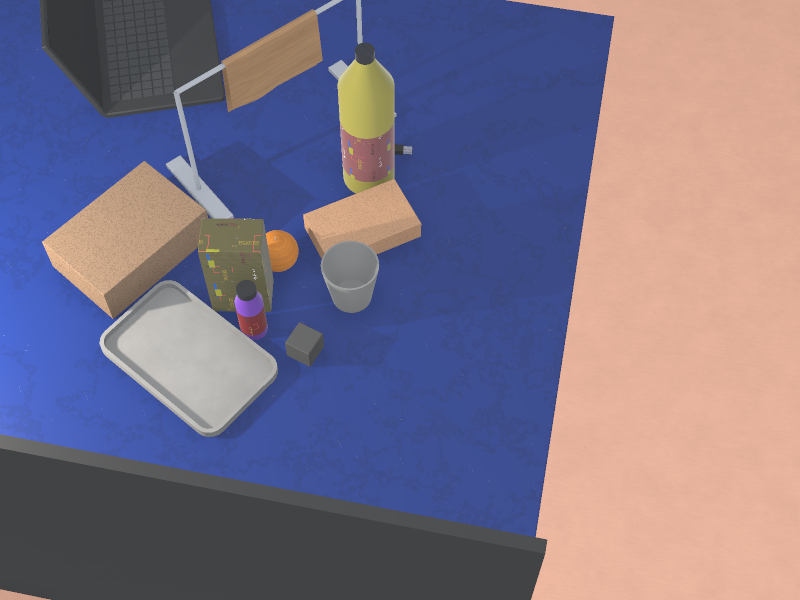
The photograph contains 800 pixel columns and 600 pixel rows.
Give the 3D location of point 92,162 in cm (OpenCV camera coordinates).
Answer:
(-53.0, -23.7, 209.3)

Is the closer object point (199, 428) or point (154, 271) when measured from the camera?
point (199, 428)

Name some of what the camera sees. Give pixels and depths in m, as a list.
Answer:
- cup (350,273): 1.956 m
- block (304,344): 1.862 m

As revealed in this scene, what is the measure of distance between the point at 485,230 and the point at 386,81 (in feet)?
1.043

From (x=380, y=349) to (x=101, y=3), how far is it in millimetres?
899

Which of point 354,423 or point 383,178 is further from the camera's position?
point 383,178

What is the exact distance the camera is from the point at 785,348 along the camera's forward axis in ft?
8.687

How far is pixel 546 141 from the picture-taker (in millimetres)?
2118

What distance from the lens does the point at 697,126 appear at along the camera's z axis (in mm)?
2964

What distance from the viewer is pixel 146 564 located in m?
2.021

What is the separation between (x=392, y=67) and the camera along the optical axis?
220.5cm

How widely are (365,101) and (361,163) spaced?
151 millimetres

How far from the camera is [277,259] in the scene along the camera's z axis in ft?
6.341

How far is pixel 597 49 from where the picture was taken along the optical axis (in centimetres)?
222.8

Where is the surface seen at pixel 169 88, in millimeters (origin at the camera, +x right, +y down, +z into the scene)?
(-410, -376, 2162)

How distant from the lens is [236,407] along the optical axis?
6.027 ft

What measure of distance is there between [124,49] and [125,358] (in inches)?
25.01
